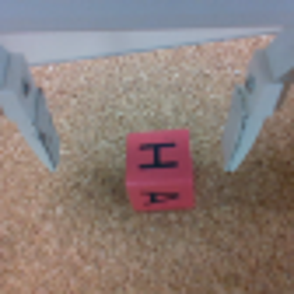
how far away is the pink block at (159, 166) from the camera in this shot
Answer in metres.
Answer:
Approx. 0.194 metres
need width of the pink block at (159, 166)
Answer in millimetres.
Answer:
Approx. 33 millimetres
